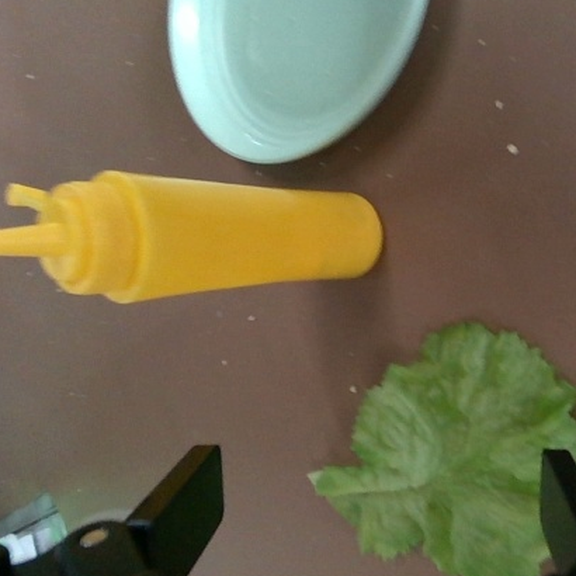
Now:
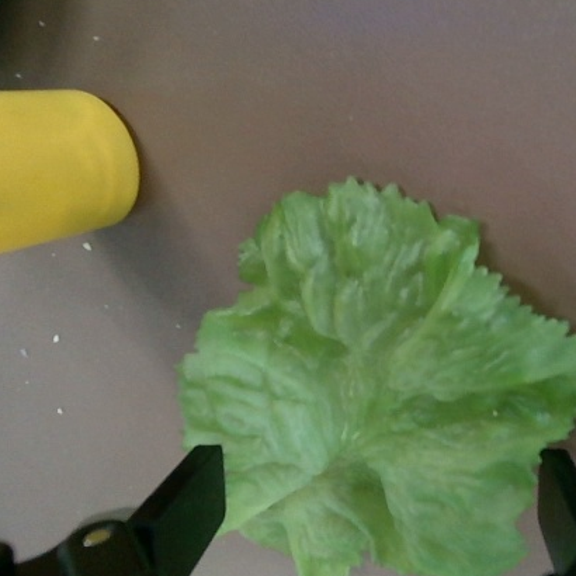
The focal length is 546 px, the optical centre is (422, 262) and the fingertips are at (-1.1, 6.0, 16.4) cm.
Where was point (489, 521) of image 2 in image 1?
[522, 556]
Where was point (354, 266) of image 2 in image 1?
[497, 381]
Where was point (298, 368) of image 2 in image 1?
[431, 420]
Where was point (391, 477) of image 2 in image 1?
[466, 509]
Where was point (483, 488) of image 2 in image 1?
[524, 537]
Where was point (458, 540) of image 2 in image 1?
[497, 560]
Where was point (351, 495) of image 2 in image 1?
[426, 508]
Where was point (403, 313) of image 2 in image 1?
[513, 420]
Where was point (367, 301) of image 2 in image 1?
[496, 404]
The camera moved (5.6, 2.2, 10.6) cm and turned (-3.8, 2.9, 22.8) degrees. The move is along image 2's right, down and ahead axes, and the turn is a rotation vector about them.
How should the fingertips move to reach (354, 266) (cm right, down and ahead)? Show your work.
In image 1: (497, 381)
Lens distortion: small
Corrected for the turn = (497, 381) rotated by (3.8, -2.9, -22.8) degrees = (502, 312)
Disparity in x = 502 − 354 = 148 px
Pixels from centre = 502 − 422 = 80 px
Depth = (focal length × move right − pixels from centre × move ahead) ÷ disparity = (546 × 5.6 − 80 × 10.6) ÷ 148 = (3057.6 − 848) ÷ 148 = 2209.6 ÷ 148 = 14.9 cm
Right of the camera = (x − centre x) × depth ÷ focal length = (354 − 422) × 14.9 ÷ 546 = -1.9 cm
Down from the camera = (y − centre y) × depth ÷ focal length = (266 − 262) × 14.9 ÷ 546 = 0.1 cm
From the fingertips = (right, down, depth) − fingertips = (-1.9, 0.1, 14.9) − (-1.1, 6.0, 16.4) = (-0.8, -5.9, -1.5) cm
Would the fingertips close on that exact spot? no
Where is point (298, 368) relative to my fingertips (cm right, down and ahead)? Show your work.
In image 1: (431, 420)
Lens distortion: small
Corrected for the turn = (431, 420) rotated by (3.8, -2.9, -22.8) degrees = (457, 372)
Disparity in x = 457 − 298 = 159 px
Pixels from centre = 457 − 422 = 35 px
Depth = (focal length × move right − pixels from centre × move ahead) ÷ disparity = (546 × 5.6 − 35 × 10.6) ÷ 159 = (3057.6 − 371) ÷ 159 = 2686.6 ÷ 159 = 16.9 cm
Right of the camera = (x − centre x) × depth ÷ focal length = (298 − 422) × 16.9 ÷ 546 = -3.8 cm
Down from the camera = (y − centre y) × depth ÷ focal length = (368 − 262) × 16.9 ÷ 546 = 3.3 cm
From the fingertips = (right, down, depth) − fingertips = (-3.8, 3.3, 16.9) − (-1.1, 6.0, 16.4) = (-2.7, -2.7, 0.5) cm
Would the fingertips close on that exact spot? no
